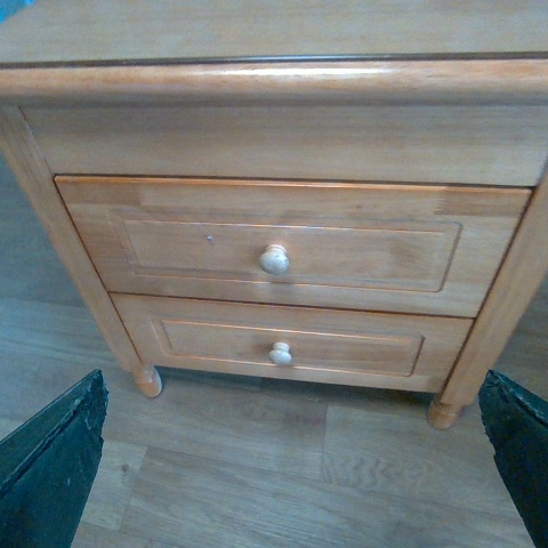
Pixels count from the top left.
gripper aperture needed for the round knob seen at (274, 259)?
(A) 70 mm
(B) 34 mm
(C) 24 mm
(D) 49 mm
(C)
